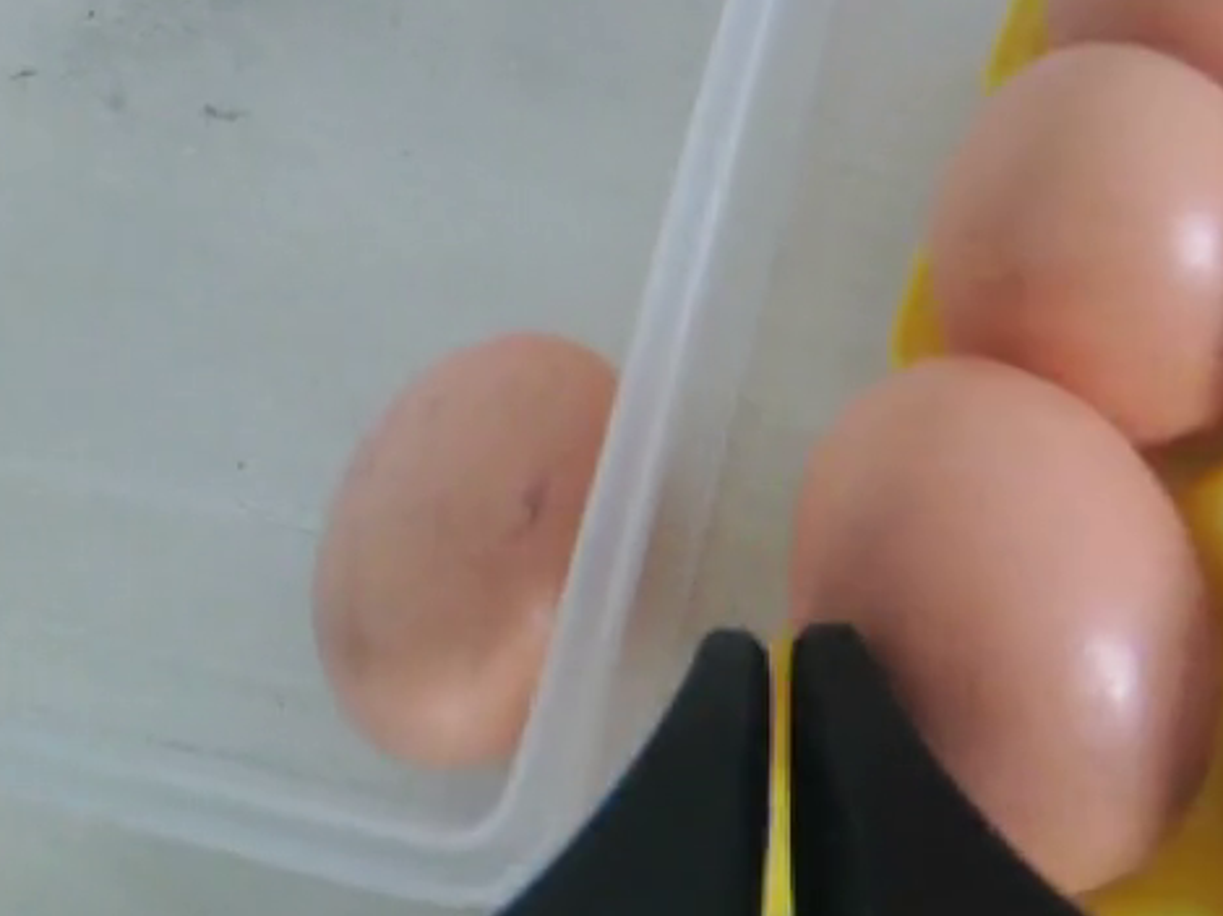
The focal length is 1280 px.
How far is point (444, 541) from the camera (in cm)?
16.3
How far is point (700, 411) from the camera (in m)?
0.205
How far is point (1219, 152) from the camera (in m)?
0.139
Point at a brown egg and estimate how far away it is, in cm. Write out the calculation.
Location: (987, 528)
Edge pixels: (844, 412), (1201, 778)
Apparent span = √((1201 − 844)² + (778 − 412)²) = 511 px
Actual span ≈ 4.9 cm
Depth = focal length × actual span ÷ apparent span = 1280 × 4.9 ÷ 511 = 12.3 cm
